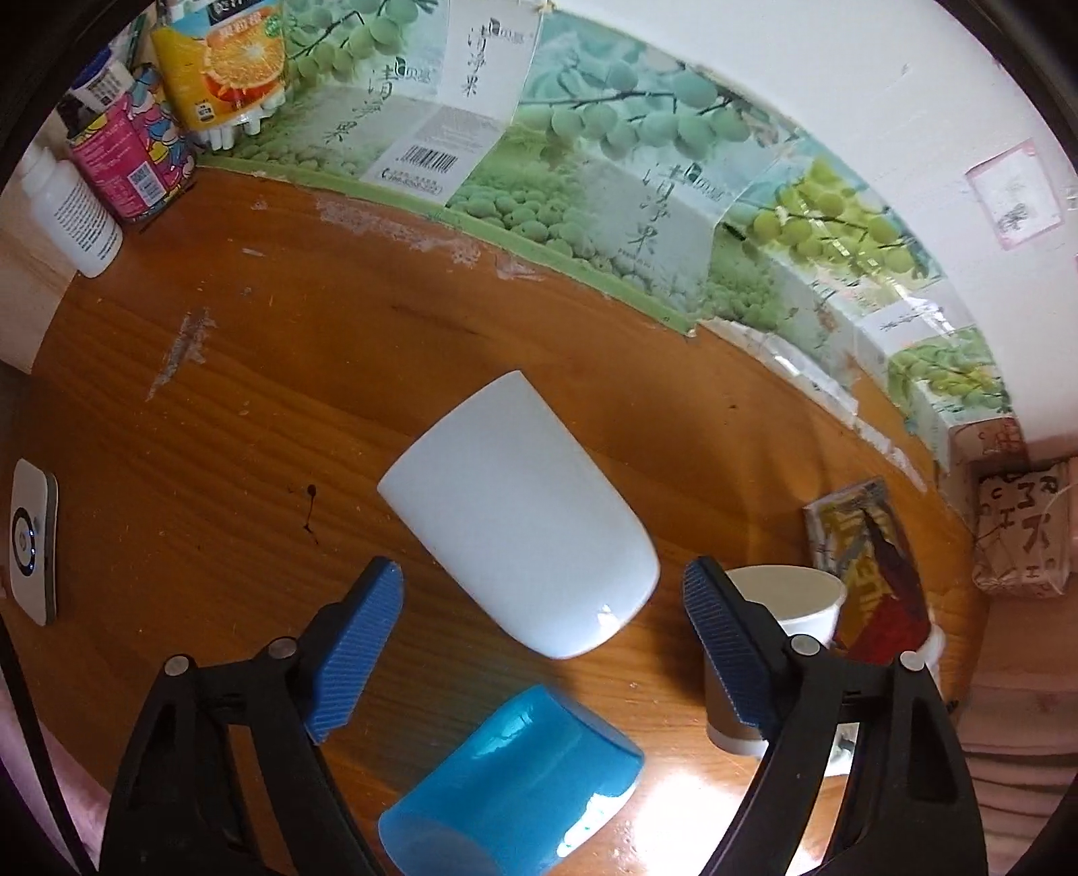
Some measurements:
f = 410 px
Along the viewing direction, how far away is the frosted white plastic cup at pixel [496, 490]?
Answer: The frosted white plastic cup at pixel [496, 490] sits about 12.1 centimeters away.
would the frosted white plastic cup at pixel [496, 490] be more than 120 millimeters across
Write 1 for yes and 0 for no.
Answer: 0
